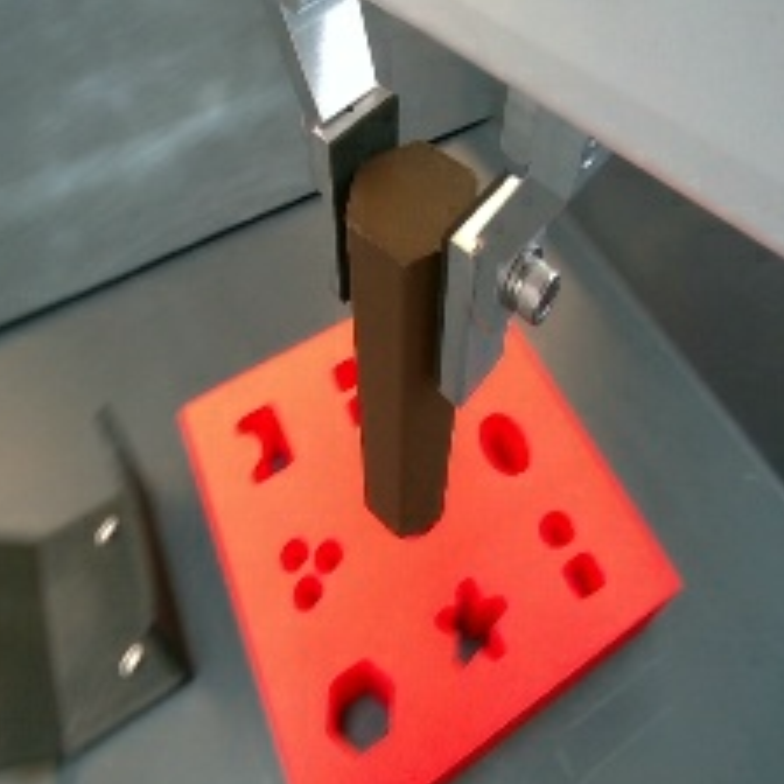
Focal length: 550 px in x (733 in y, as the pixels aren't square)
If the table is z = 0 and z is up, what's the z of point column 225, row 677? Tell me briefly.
Its height is 0.0 inches.
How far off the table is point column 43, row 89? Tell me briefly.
Its height is 3.7 inches.
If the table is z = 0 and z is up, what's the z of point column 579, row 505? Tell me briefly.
It's 1.9 inches up.
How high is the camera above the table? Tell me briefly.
It's 13.6 inches up.
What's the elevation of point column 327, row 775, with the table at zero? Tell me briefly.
Its height is 2.0 inches.
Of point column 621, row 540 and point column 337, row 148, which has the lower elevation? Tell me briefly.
Point column 621, row 540 is lower.
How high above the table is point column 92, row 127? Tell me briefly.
It's 2.8 inches up.
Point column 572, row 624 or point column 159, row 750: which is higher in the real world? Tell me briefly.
It's point column 572, row 624.
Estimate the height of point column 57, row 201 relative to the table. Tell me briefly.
Its height is 1.8 inches.
